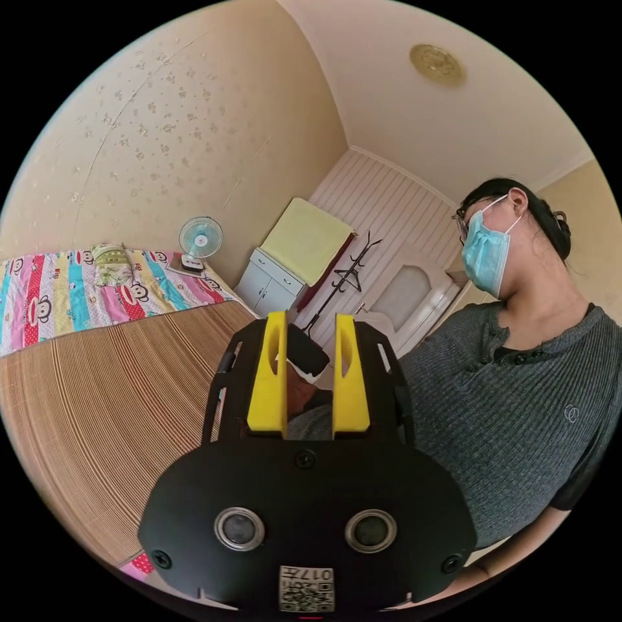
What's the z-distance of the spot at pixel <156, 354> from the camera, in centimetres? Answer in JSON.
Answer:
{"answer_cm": 83.3}
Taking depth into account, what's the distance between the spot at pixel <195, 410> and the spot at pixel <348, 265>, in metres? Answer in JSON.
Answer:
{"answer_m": 3.380}
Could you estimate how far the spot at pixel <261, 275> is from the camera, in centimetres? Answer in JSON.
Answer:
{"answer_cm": 324.3}
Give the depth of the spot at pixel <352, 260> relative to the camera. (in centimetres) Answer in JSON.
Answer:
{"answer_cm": 345.4}
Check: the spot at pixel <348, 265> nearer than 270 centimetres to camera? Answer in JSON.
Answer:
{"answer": false}
